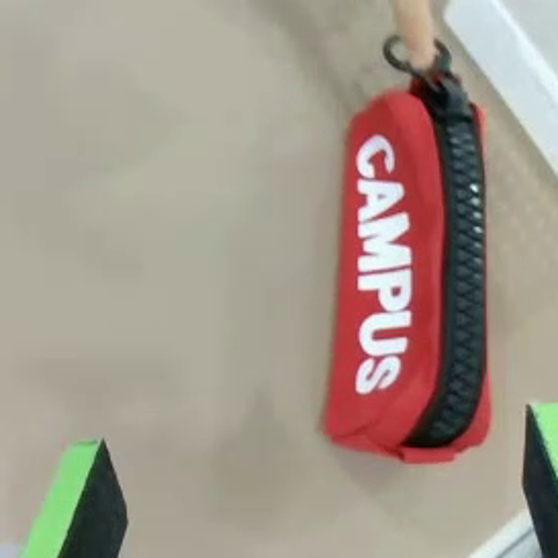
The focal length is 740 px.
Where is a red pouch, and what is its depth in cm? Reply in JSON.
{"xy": [407, 391], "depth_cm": 35.4}
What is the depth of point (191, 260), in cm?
44.5
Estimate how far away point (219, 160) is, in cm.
45.9
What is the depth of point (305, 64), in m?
0.477
